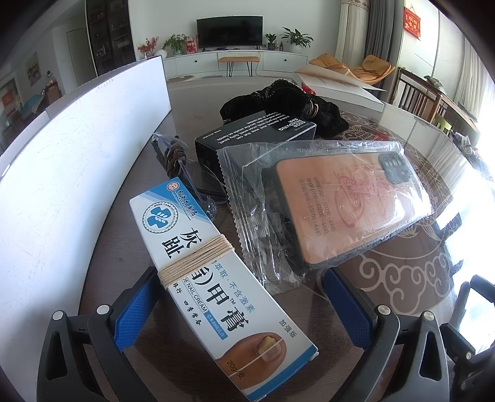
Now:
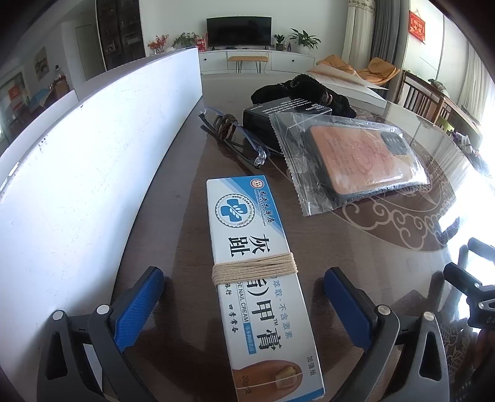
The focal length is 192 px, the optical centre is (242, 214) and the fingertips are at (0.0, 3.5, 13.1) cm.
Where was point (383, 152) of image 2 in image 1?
[380, 186]
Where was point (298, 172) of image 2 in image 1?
[252, 238]
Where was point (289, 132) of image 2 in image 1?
[244, 174]
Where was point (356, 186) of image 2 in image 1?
[336, 249]
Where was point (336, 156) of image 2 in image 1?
[311, 206]
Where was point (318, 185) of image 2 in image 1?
[280, 254]
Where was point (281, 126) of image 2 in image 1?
[234, 166]
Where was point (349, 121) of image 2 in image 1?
[335, 145]
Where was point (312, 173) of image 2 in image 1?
[272, 236]
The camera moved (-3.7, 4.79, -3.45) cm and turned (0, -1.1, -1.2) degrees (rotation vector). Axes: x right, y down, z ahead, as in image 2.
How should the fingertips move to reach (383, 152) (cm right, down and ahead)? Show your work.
Match in image 1: (380, 186)
Lens distortion: too large to triangulate
Depth by eye ≈ 16.4 cm
Right of the camera ≈ 15.7 cm
Down from the camera ≈ -7.0 cm
Offset = (right, down, depth) − fingertips = (15.7, -7.0, 16.4) − (0.0, 3.5, 13.1) = (15.7, -10.5, 3.3) cm
Between the fingers? no
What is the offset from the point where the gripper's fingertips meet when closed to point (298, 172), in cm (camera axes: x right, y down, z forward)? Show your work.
Match in image 1: (252, 238)
Lens distortion: small
With the camera's turn undone = (252, 238) rotated by (0, 1.1, 1.2) degrees = (255, 238)
Shift in y = 238 − 172 = 66 px
Pixels from centre = 238 − 214 = 24 px
Depth = (focal length × move down − pixels from centre × move ahead) ÷ shift = (192 × 4.79 − 24 × (-3.45)) ÷ 66 = (919.68 − (-82.8)) ÷ 66 = 1002.48 ÷ 66 = 15.2 cm
Right of the camera ≈ 4.6 cm
Down from the camera ≈ -3.5 cm
Offset = (right, down, depth) − fingertips = (4.6, -3.5, 15.2) − (0.0, 3.5, 13.1) = (4.6, -7.0, 2.1) cm
Between the fingers? no
